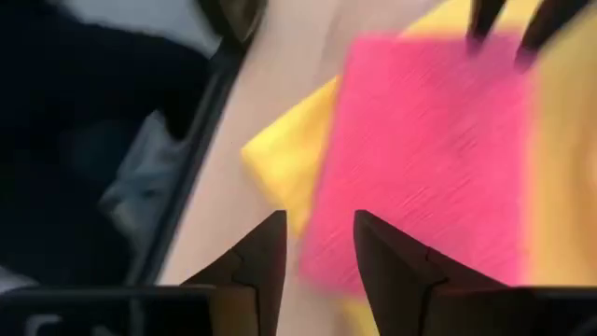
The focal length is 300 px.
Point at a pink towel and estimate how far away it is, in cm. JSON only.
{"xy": [427, 77], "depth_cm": 17.4}
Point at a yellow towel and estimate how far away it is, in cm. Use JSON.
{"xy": [283, 154], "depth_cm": 18.1}
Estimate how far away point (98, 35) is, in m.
0.249
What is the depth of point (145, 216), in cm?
18.7
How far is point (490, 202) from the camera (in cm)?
14.9
